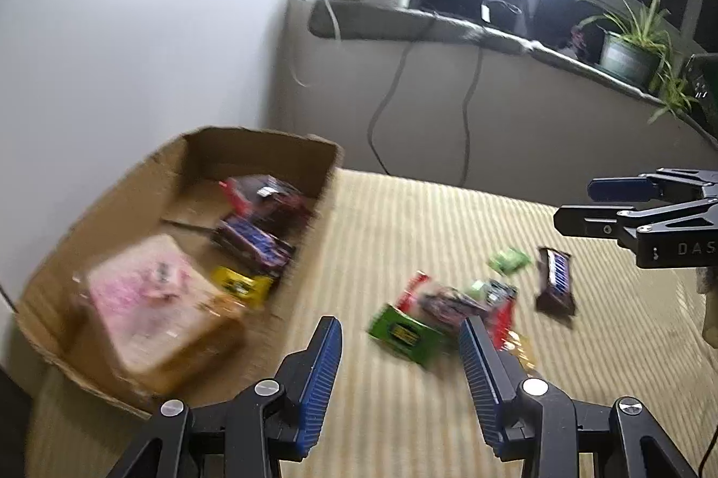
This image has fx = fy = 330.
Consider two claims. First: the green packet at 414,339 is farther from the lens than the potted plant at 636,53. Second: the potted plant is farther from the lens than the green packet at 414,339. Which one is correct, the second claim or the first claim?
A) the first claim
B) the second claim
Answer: B) the second claim
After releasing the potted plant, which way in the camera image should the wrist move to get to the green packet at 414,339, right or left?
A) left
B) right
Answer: A) left
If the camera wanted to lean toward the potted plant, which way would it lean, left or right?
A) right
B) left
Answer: A) right
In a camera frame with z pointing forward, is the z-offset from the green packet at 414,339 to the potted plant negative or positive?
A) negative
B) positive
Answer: B) positive
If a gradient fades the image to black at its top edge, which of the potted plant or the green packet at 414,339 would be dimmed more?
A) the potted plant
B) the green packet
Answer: A) the potted plant
